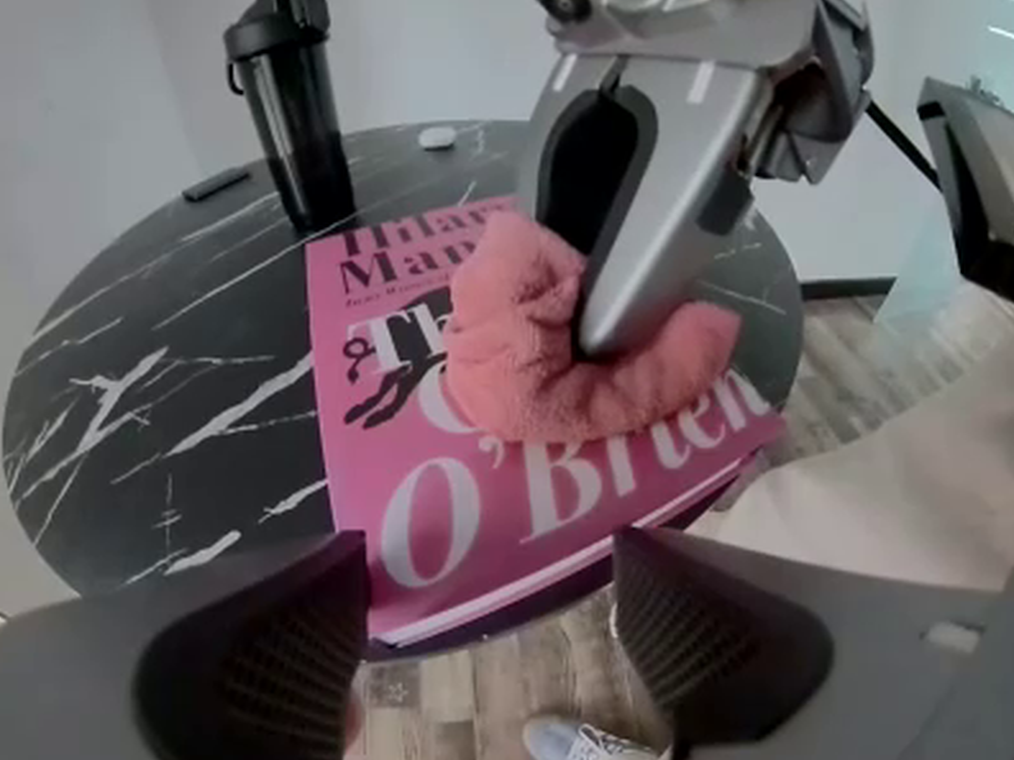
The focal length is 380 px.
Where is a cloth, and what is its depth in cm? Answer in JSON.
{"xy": [531, 331], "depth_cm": 11.7}
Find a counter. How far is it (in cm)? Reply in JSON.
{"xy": [160, 382], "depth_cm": 20.2}
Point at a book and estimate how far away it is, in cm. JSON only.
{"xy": [436, 538], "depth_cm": 10.6}
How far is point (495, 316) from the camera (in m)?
0.12
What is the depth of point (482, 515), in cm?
11.0
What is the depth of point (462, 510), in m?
0.11
